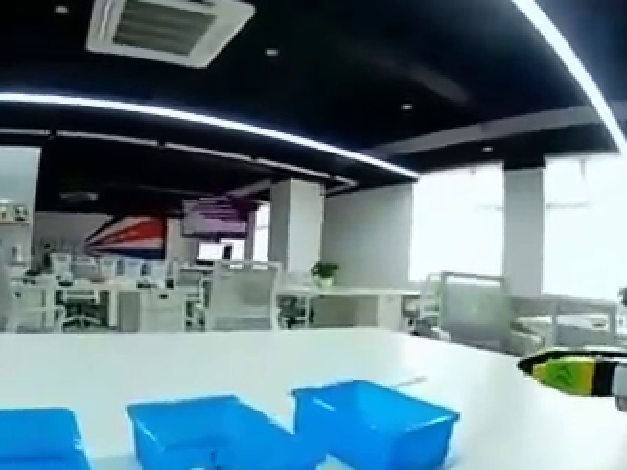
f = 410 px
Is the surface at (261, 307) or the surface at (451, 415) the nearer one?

the surface at (451, 415)

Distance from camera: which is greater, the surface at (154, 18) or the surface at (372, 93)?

the surface at (372, 93)

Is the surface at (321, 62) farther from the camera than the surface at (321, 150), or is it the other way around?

the surface at (321, 150)

